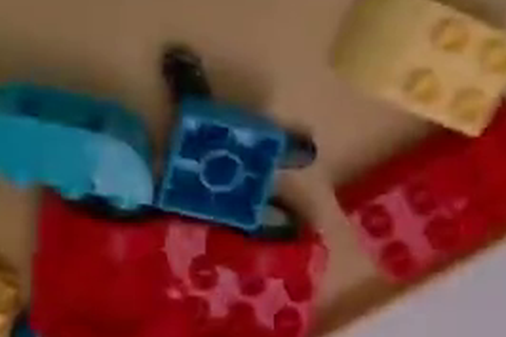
From where the picture was taken, the pale yellow block at (432, 52) is about 8.7 inches away.
From where the picture was taken, the red block at (451, 195) is about 9.3 inches away.
A gripper closing on the pale yellow block at (432, 52) needs an opening of about 1.3 inches.
The physical length of the pale yellow block at (432, 52) comes to roughly 2.1 inches.
